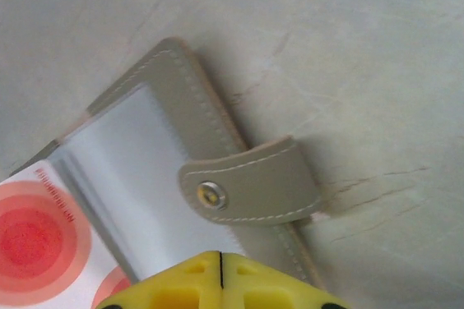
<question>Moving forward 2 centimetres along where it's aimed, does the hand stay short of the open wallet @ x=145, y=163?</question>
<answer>yes</answer>
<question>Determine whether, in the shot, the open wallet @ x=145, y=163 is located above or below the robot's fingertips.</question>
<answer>The open wallet @ x=145, y=163 appears above the robot's fingertips in the shot.</answer>
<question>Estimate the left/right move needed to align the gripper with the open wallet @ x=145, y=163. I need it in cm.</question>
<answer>Laterally, the open wallet @ x=145, y=163 lies away from the gripper tips by 3.0 centimetres to the left.</answer>
